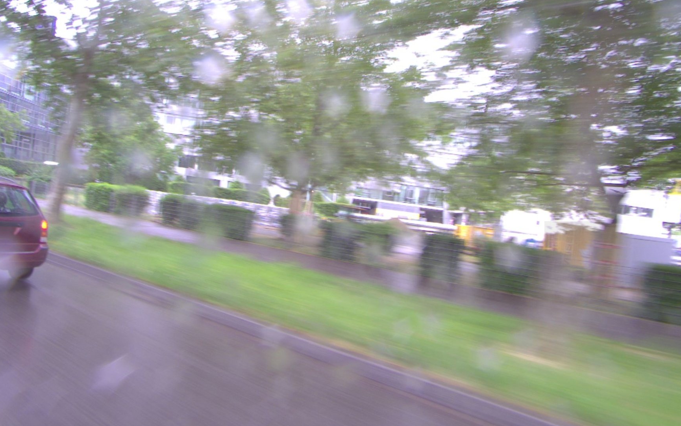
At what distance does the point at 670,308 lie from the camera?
9795 mm

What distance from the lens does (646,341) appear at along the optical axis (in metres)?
7.57

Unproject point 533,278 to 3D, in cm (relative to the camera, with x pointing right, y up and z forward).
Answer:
(591, -192, 1169)

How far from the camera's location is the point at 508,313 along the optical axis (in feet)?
29.5

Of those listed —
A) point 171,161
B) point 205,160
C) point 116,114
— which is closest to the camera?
point 116,114

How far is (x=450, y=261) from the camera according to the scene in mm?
13112

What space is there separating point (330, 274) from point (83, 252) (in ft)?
18.7

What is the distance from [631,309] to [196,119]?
741 inches

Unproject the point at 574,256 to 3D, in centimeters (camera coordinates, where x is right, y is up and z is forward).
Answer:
(306, -55, 497)

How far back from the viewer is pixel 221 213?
64.6 ft

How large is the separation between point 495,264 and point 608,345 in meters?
5.47

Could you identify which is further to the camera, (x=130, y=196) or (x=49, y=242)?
(x=130, y=196)

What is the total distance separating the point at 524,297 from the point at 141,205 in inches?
891

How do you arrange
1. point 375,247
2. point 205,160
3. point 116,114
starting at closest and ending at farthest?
point 375,247 < point 116,114 < point 205,160

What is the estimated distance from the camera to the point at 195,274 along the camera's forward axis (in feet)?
23.3

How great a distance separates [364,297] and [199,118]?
14.2 metres

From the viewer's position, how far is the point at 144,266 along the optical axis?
294 inches

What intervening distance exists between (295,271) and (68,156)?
8791 mm

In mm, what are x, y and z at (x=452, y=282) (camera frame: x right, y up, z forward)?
(3828, -2288, 13013)

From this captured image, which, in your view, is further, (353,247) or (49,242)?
(353,247)

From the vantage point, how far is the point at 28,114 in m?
26.4

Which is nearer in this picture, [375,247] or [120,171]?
[375,247]

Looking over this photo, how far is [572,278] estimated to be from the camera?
194 inches
